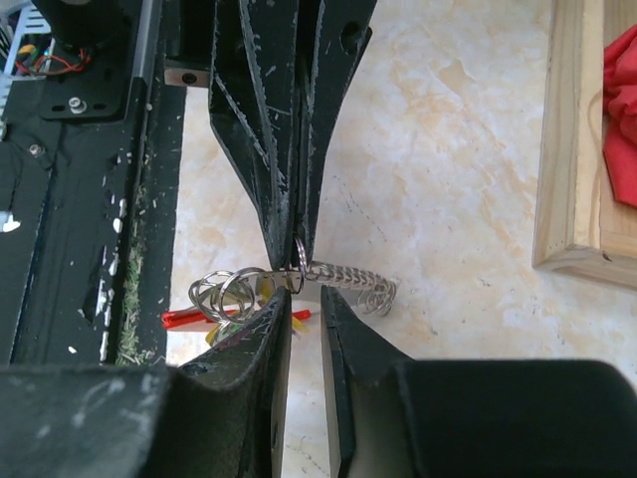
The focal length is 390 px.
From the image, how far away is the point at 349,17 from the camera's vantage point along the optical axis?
0.120 m

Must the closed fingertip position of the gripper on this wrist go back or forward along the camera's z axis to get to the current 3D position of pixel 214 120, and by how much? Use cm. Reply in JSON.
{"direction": "forward", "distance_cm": 1.8}

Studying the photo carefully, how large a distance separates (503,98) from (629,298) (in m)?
0.189

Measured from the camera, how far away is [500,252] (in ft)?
0.957

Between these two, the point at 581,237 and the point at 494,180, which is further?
the point at 494,180

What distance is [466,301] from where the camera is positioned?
279 millimetres

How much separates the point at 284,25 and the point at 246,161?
0.196 feet

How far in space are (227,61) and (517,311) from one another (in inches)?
9.76

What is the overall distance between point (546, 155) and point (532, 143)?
2.2 centimetres

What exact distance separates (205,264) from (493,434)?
0.278 m

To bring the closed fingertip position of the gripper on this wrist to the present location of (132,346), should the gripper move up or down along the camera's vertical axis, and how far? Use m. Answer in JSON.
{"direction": "down", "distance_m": 0.056}

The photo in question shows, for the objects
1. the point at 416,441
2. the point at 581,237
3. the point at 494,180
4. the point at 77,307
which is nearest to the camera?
the point at 416,441

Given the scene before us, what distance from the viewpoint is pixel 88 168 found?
12.50 inches

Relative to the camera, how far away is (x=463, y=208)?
30.4 centimetres

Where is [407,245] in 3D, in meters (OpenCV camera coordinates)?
(0.067, 0.002, 0.294)

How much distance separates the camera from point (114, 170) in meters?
0.318

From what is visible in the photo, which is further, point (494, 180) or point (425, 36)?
point (425, 36)

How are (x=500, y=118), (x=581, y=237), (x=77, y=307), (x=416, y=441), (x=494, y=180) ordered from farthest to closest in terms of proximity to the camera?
(x=500, y=118) > (x=494, y=180) > (x=77, y=307) > (x=581, y=237) > (x=416, y=441)

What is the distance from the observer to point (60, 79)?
339 mm

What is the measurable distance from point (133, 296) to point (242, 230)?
0.097m

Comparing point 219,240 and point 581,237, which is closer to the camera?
point 581,237

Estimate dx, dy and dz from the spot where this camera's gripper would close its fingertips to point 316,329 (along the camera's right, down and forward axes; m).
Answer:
(0.002, 0.041, 0.124)

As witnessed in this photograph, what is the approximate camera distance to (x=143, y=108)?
1.150 ft

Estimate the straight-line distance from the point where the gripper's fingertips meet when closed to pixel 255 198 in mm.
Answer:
44

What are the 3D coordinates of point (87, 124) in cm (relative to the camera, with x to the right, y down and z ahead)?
(-19.9, -10.1, 33.1)

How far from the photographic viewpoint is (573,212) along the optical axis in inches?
9.72

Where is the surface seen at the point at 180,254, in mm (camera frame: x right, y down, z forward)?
(-104, 9, 294)
